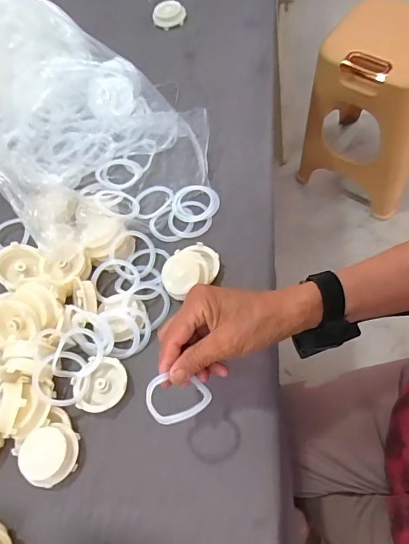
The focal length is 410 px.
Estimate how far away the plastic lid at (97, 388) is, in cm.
44.8
